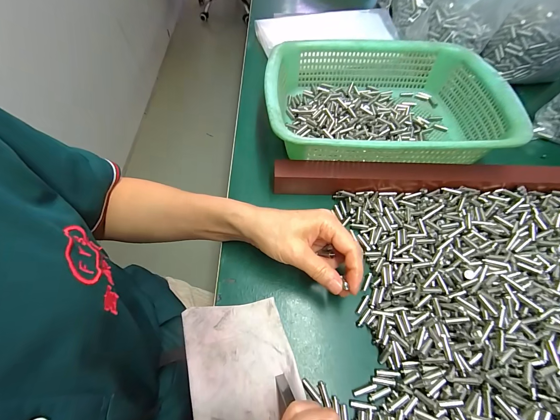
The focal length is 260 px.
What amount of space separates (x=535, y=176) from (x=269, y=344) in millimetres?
364

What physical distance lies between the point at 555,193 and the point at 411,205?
17.8 cm

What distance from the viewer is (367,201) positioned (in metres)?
0.320

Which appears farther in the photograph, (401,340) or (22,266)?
(401,340)

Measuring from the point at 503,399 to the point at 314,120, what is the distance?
13.53 inches

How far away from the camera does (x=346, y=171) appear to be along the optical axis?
0.309m

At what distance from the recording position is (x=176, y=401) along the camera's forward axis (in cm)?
29.9

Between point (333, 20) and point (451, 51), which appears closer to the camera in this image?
point (451, 51)

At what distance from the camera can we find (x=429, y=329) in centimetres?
24.3

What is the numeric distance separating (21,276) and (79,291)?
3.0cm

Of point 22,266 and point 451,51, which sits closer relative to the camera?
point 22,266

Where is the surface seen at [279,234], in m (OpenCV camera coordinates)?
(0.000, 0.022, 0.235)

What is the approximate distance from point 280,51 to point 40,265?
37.7cm

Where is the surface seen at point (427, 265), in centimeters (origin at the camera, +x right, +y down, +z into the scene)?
(15.3, 5.8, 27.2)

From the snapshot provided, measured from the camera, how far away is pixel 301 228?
0.772 ft

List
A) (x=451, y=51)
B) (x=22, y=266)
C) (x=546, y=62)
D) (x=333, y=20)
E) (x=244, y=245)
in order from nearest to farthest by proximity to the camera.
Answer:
(x=22, y=266), (x=244, y=245), (x=451, y=51), (x=546, y=62), (x=333, y=20)

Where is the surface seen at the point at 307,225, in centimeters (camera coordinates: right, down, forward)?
(2.5, 1.4, 23.6)

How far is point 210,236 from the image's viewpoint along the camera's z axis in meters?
0.286

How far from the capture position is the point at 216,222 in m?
0.265

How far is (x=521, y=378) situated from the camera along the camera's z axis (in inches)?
8.27

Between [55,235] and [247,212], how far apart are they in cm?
14.0

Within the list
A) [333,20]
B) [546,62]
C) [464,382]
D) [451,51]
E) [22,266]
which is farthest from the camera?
[333,20]

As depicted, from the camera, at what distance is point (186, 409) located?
11.61 inches
